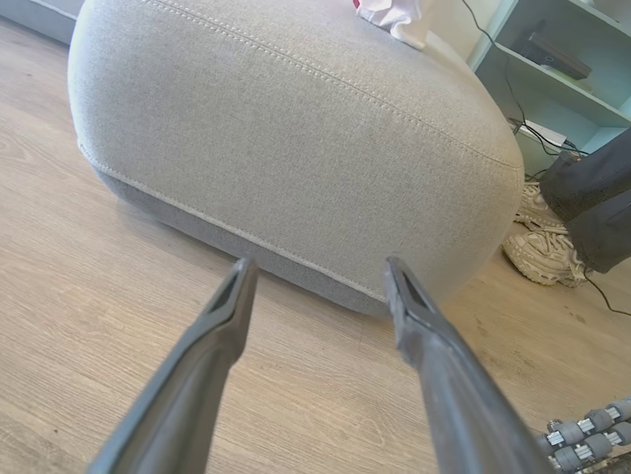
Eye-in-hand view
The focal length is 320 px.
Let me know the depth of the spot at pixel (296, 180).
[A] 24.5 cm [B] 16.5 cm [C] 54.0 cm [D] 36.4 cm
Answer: D
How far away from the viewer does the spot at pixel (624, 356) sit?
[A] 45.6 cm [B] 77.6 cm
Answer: B
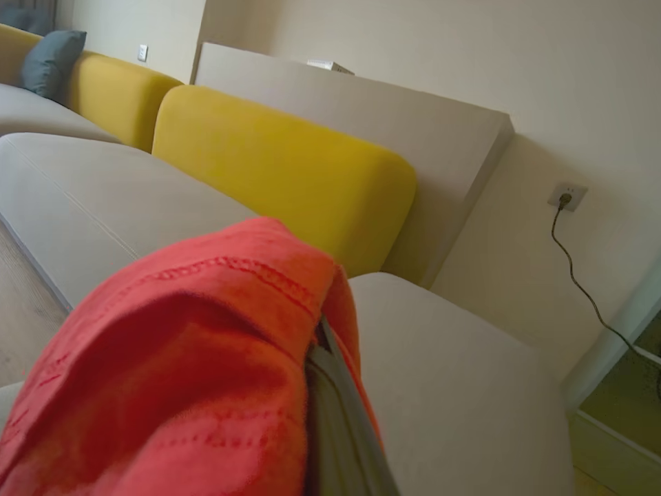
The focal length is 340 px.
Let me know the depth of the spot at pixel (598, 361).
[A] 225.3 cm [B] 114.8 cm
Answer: B
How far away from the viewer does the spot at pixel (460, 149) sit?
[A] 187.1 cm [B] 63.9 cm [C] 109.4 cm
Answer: C
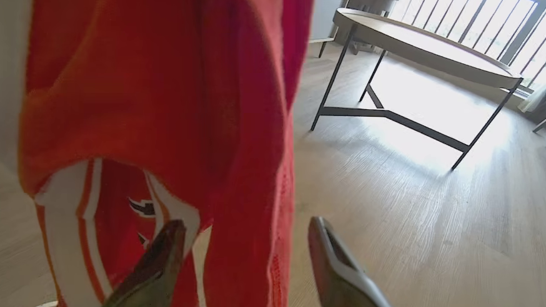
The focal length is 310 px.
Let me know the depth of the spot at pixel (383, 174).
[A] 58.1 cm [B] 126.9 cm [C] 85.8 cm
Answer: B
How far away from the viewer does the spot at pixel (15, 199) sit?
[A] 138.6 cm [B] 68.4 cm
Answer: B
